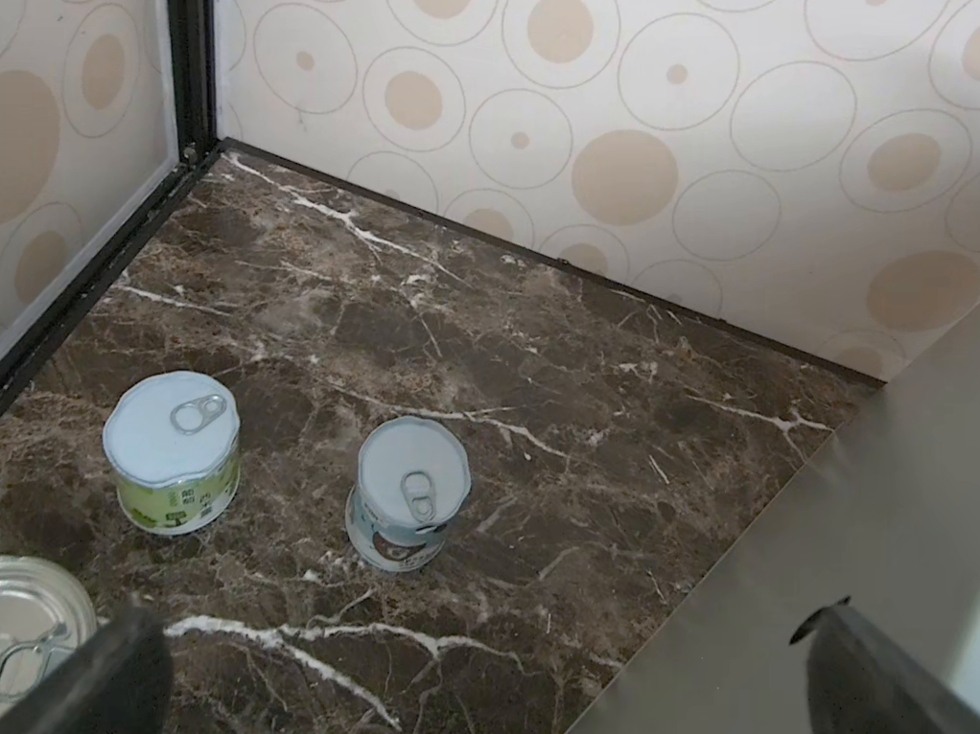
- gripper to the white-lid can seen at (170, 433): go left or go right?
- left
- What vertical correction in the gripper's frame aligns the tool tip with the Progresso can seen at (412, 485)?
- down: 8.1 inches
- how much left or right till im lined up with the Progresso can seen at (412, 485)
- left: 1.7 inches
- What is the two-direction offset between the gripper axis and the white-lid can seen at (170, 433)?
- left: 7.4 inches / down: 6.4 inches
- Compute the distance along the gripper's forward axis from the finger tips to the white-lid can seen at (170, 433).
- 10.0 inches
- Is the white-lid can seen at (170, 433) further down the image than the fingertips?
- nope
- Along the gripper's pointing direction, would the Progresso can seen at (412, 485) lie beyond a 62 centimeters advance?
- nope
